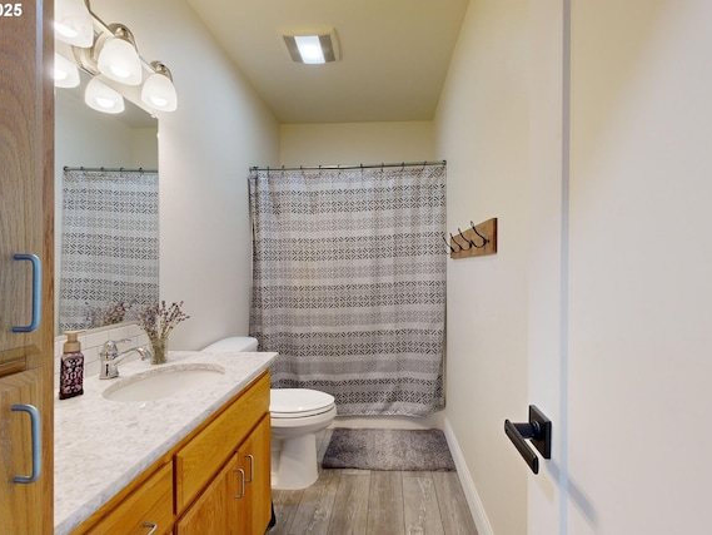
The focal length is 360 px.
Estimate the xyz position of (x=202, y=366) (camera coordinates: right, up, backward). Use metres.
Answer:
(-0.62, -0.40, -1.45)

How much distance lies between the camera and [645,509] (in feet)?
1.24

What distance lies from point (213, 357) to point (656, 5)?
1.62m

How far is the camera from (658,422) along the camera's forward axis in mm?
361

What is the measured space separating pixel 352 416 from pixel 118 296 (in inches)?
74.1

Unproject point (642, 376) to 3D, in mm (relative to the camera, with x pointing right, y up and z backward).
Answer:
(320, -122, -388)

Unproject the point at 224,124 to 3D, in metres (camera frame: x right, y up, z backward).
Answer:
(-0.81, 0.88, -2.23)

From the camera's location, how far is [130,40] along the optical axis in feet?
4.38

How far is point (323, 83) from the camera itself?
2.63m

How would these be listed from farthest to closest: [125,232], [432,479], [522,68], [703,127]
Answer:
[432,479] > [125,232] > [522,68] > [703,127]

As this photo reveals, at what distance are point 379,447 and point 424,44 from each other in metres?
2.63

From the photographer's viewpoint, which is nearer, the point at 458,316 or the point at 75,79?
the point at 75,79

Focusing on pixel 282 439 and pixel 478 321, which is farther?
pixel 282 439

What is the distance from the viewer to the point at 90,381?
47.8 inches

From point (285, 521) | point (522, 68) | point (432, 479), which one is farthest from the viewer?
point (432, 479)

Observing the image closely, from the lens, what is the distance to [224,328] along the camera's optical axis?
86.6 inches

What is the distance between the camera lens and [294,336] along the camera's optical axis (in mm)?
2685

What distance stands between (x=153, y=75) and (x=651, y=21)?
1.70 metres

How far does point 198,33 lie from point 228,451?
2075 mm

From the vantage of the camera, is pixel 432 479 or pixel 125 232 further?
pixel 432 479

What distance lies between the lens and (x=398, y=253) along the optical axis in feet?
8.69

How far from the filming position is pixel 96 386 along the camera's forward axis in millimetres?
1172

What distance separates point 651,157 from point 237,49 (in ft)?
8.14
